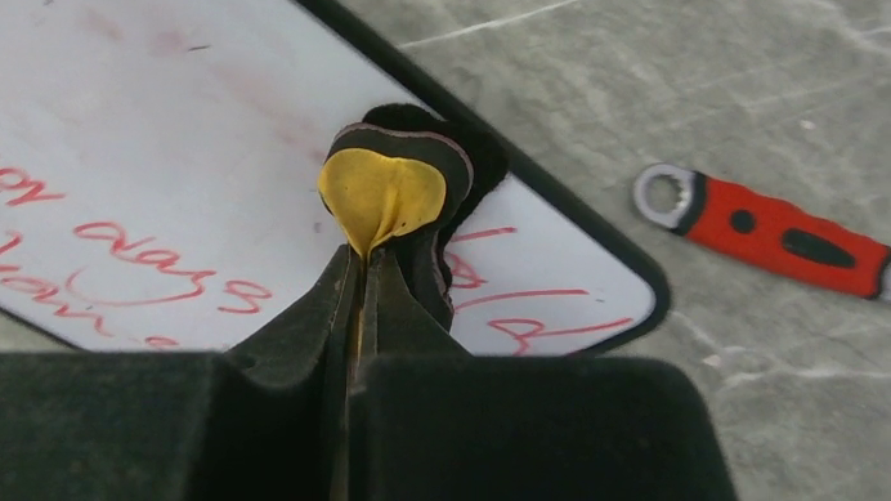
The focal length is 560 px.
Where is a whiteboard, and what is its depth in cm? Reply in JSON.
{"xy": [90, 76], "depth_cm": 16.0}
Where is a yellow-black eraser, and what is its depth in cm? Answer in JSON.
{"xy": [386, 192], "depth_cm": 13.0}
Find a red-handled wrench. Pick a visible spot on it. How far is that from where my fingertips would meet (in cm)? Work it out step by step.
Where the fingertips would meet: at (367, 259), depth ≈ 14.9 cm
Red-handled wrench: at (779, 237), depth ≈ 27.6 cm
Ahead = object depth - fingertip depth = 27.6 - 14.9 = 12.7 cm
Right of the fingertips ≈ 20.1 cm
Down from the fingertips ≈ 0.5 cm
Total distance = sqrt(ahead^2 + right^2 + down^2) = sqrt(12.7^2 + 20.1^2 + 0.5^2) = 23.8 cm
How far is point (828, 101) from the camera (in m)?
0.293
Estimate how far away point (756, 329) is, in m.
0.291
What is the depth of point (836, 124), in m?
0.293
